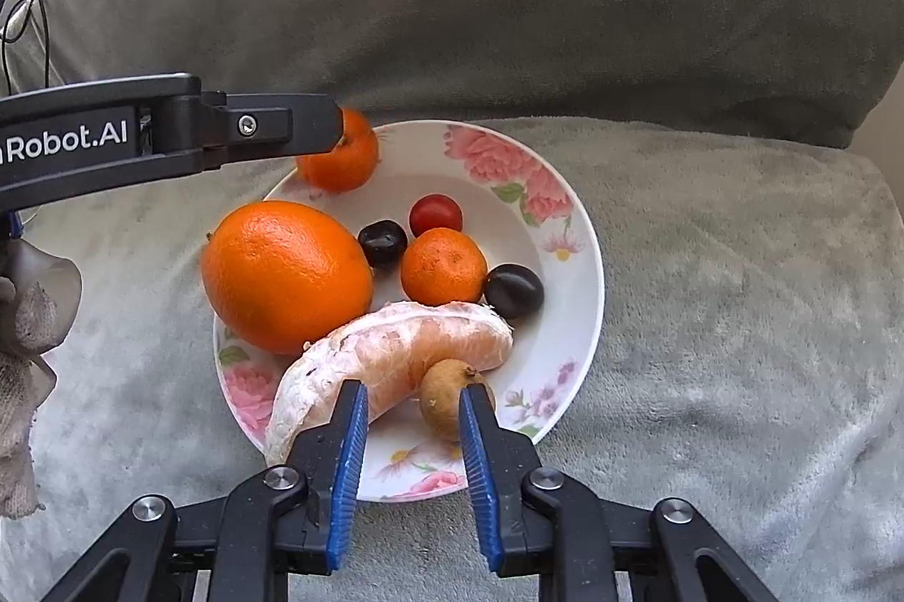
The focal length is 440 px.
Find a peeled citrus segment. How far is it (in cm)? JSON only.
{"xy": [396, 344], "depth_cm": 14.7}
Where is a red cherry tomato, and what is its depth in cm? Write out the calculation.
Location: (431, 212)
Edge pixels: (408, 217), (461, 210)
Size in the image = √((461 - 408)² + (217 - 210)²) = 53 px
Real size ≈ 2.5 cm
Depth = focal length × real size / size in the image = 440 × 2.5 / 53 = 20.8 cm
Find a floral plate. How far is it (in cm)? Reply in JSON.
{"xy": [522, 212], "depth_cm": 19.1}
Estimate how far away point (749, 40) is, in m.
0.15
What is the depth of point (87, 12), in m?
0.20
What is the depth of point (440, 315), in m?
0.16
